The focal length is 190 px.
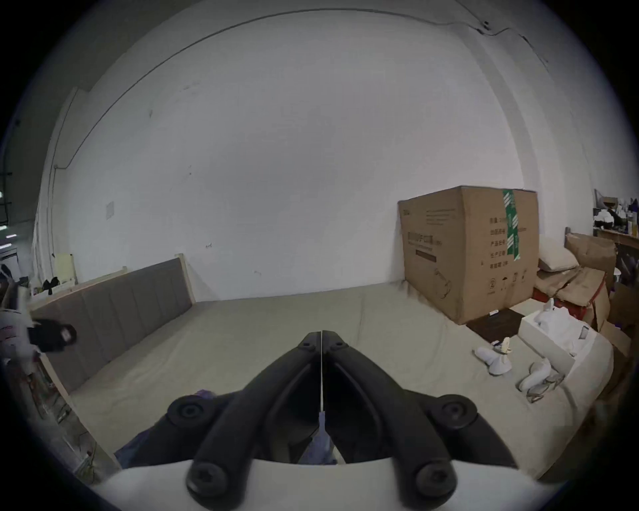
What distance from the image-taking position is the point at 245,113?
989 mm

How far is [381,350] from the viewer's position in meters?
0.530

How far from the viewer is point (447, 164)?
1008 millimetres

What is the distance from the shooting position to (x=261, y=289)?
46.99 inches

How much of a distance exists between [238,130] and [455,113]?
1.589 meters

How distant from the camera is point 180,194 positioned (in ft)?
3.598

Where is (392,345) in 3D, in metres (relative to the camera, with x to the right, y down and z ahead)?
(0.238, 0.292, 0.545)

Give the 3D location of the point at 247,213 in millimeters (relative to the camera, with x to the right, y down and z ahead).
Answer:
(-453, -269, 1115)

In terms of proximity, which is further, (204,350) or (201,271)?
(201,271)

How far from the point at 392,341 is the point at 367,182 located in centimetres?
88.6

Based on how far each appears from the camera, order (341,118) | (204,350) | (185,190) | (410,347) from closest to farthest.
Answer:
(410,347) < (204,350) < (341,118) < (185,190)

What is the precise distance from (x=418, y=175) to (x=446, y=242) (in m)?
0.637

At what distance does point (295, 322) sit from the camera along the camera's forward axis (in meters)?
0.803

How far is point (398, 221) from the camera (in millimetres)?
1098

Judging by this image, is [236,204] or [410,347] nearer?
[410,347]

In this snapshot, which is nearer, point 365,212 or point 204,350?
point 204,350

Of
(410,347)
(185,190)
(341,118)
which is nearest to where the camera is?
(410,347)

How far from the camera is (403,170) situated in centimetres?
103.8

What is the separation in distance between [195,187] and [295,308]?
106.3 centimetres

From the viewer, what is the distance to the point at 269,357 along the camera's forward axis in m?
0.565

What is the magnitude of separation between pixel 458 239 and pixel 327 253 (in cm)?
74.2

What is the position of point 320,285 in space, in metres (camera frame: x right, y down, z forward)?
(0.010, 0.185, 1.176)

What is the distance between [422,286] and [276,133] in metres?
1.242
